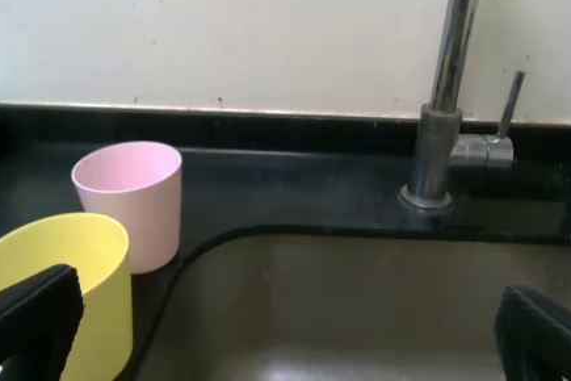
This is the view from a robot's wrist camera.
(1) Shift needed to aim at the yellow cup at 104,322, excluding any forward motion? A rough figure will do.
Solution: left by 10 cm, down by 11 cm
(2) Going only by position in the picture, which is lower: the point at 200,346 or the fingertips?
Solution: the point at 200,346
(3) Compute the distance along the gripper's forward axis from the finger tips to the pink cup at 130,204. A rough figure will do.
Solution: 17 cm
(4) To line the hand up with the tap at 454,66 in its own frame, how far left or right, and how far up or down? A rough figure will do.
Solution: right by 14 cm, down by 4 cm
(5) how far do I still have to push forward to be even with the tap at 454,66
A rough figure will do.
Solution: 29 cm
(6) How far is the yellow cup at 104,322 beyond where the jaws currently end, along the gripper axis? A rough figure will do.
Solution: 8 cm
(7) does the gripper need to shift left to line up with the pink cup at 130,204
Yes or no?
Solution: yes
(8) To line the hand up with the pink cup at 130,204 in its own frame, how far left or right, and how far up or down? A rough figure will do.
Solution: left by 11 cm, down by 9 cm
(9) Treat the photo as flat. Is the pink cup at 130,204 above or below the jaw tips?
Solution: above
